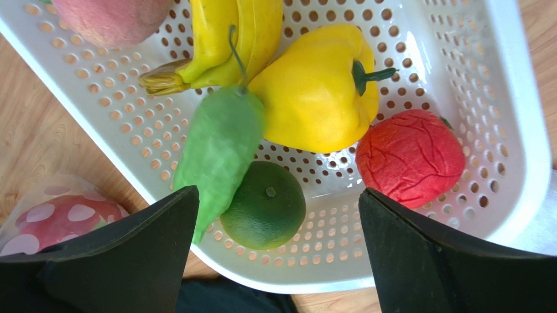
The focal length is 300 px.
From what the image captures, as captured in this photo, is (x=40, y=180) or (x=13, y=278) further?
(x=40, y=180)

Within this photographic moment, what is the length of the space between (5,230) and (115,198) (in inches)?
4.35

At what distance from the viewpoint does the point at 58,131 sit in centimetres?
34.6

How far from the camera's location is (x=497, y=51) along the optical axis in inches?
4.80

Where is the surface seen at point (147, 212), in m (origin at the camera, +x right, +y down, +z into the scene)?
(-0.049, 0.021, 0.109)

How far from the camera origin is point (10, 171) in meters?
0.413

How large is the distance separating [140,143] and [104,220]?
0.527ft

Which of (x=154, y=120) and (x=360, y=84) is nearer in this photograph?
(x=360, y=84)

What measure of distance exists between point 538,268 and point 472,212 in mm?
151

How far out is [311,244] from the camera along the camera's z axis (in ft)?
0.808

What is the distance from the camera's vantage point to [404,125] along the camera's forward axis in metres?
0.187

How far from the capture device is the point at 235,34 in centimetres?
16.8

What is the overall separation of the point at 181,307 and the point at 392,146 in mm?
421

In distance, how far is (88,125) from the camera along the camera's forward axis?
0.203 m

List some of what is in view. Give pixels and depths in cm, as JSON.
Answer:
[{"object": "white basket", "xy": [524, 105], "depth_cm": 12.6}, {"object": "yellow pepper", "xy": [318, 98], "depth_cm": 15.9}, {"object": "peach", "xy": [113, 9], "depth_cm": 17.4}, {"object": "red fruit", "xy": [408, 156], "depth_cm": 17.7}, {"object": "round green fruit", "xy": [264, 210], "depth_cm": 19.9}]

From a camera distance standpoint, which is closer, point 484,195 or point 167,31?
point 484,195

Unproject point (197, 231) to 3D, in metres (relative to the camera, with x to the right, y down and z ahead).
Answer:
(-0.054, 0.050, 0.196)

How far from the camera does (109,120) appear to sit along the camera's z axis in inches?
8.38
